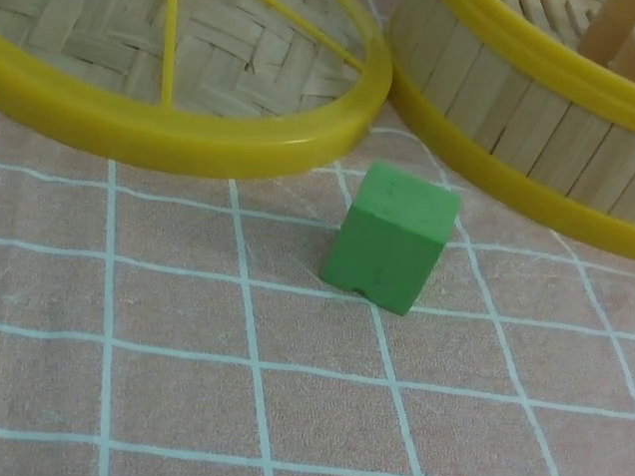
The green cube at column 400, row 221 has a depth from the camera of 12.0 inches.
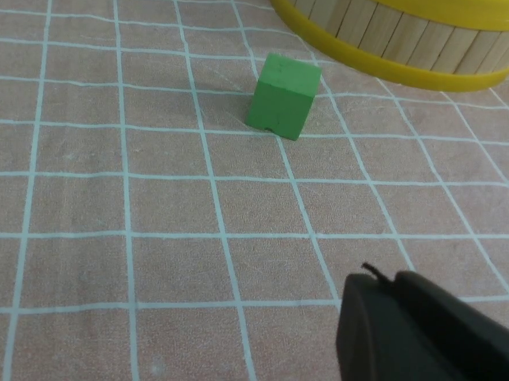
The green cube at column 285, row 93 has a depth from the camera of 11.9 inches.
